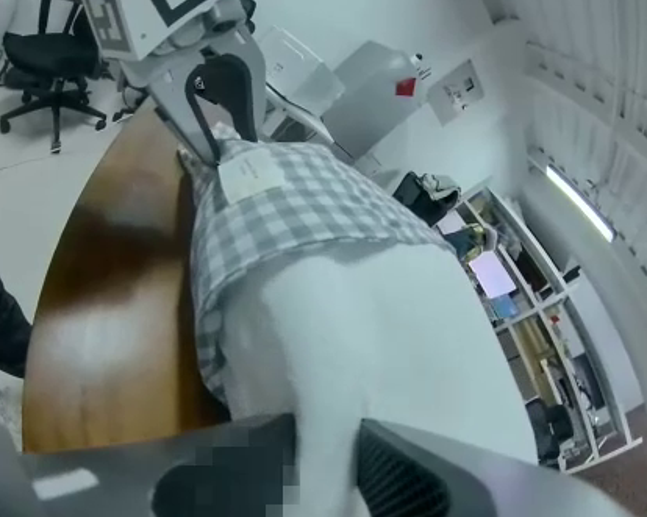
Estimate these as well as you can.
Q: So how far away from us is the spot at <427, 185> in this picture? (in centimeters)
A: 168.2 centimeters.
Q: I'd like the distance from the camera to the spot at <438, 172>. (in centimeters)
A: 261.2 centimeters.
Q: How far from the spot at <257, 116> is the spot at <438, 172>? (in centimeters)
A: 290.3 centimeters.
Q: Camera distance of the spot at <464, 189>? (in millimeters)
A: 2934 millimeters.
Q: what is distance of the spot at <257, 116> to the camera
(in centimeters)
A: 23.5 centimeters.
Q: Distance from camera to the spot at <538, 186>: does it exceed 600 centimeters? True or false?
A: False.
